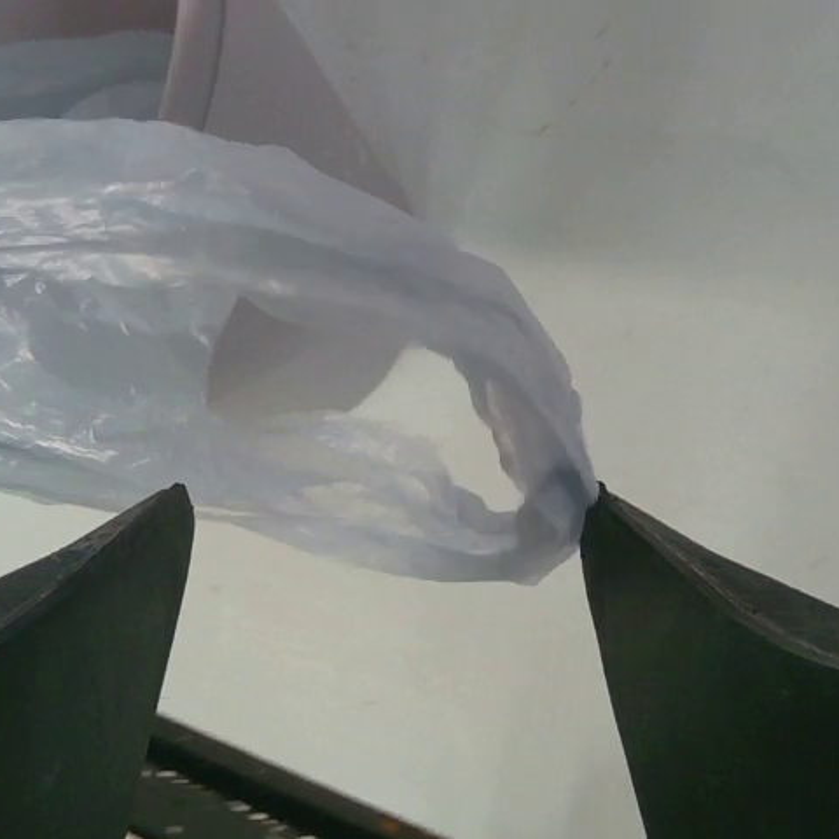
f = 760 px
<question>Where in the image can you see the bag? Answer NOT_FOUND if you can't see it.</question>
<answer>column 81, row 298</answer>
